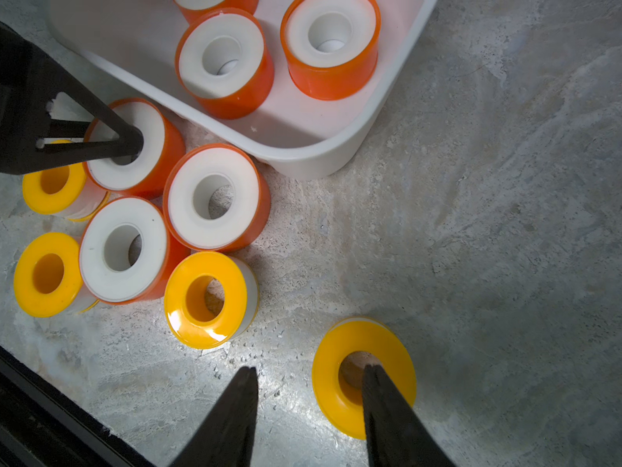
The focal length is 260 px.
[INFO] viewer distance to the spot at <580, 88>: 18 cm
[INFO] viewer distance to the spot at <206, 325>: 16 cm
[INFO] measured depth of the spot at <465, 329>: 17 cm
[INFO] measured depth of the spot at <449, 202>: 18 cm
